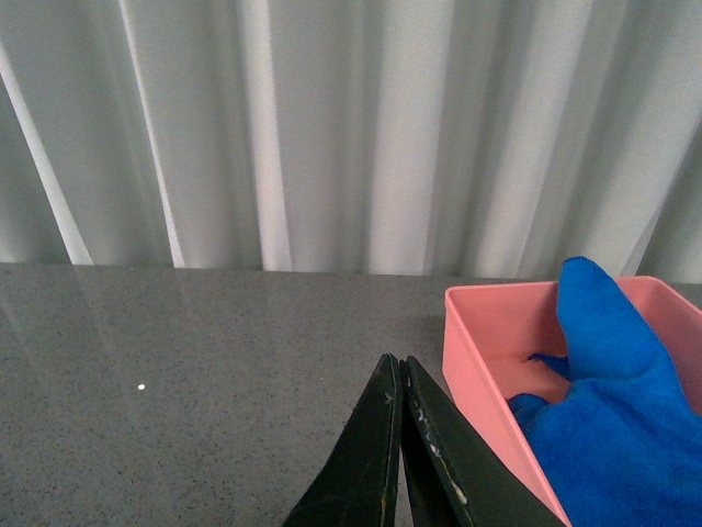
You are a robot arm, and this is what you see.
1. Could you figure out which of the spot at pixel 11,242 and the blue towel is farther away?
spot at pixel 11,242
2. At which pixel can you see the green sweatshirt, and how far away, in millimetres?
Not in frame.
